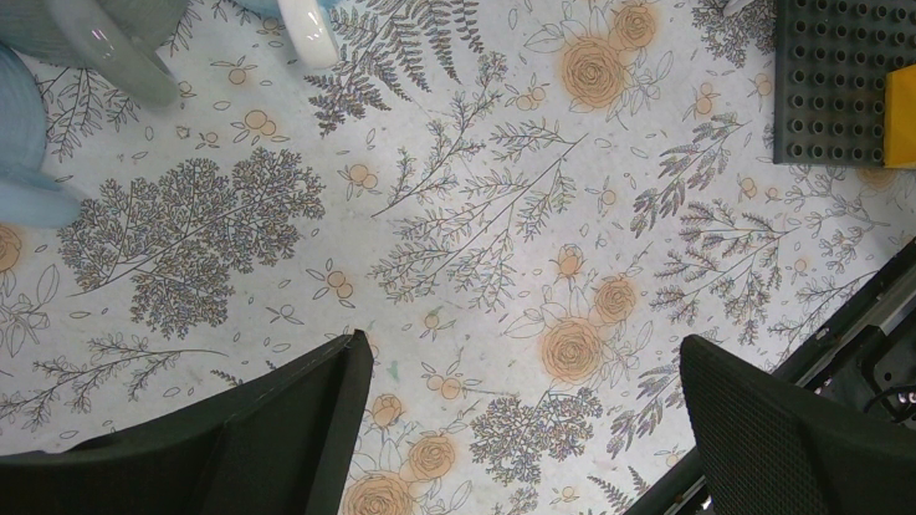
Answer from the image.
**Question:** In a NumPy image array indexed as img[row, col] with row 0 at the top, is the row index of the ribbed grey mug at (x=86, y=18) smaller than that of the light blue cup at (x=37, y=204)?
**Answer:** yes

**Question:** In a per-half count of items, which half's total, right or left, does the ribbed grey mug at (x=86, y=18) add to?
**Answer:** left

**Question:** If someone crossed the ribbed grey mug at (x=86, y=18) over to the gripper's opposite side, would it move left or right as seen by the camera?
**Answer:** right

